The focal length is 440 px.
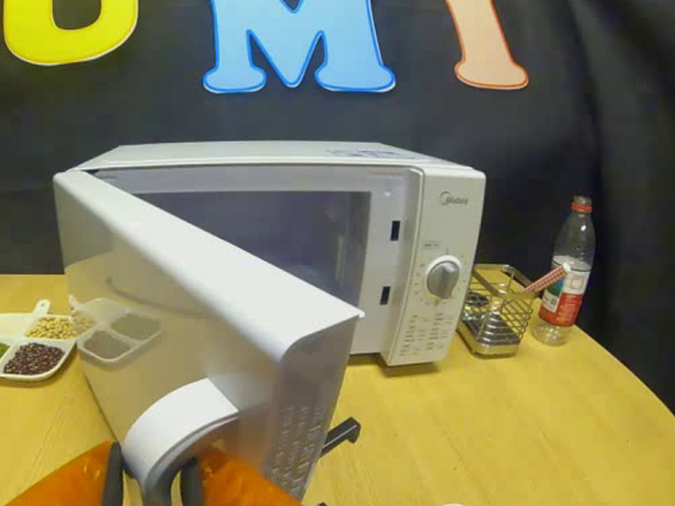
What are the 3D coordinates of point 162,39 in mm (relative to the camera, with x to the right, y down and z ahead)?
(-271, -447, 663)

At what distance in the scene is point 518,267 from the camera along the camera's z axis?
877mm

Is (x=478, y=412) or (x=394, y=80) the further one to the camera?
(x=394, y=80)

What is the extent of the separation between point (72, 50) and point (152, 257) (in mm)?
734

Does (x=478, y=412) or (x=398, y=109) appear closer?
(x=478, y=412)

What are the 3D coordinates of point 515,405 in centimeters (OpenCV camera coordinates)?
(21.1, 17.4, 42.7)

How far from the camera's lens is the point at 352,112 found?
30.43 inches

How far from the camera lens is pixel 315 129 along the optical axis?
0.773 m

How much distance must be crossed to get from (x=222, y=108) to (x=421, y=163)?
1.486 feet

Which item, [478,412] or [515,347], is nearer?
[478,412]

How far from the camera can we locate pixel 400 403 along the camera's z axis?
0.426 meters

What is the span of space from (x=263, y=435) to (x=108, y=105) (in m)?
0.756

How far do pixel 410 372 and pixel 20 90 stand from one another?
0.818 metres

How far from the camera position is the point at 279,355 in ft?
0.353

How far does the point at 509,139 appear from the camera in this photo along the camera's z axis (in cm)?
80.0

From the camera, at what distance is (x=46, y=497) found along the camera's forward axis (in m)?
0.078

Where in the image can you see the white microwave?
[342,241]

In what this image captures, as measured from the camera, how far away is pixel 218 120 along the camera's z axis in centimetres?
73.1
